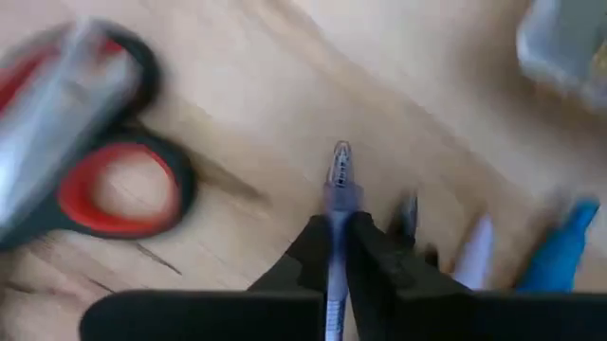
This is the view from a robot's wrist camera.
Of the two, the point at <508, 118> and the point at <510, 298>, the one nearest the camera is the point at <510, 298>.
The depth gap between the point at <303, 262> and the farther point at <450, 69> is 4 cm.
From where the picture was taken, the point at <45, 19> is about 12 cm away.
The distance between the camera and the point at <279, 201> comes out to 12 cm.
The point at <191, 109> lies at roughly 12 cm from the camera.
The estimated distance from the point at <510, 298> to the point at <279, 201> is 9 cm.
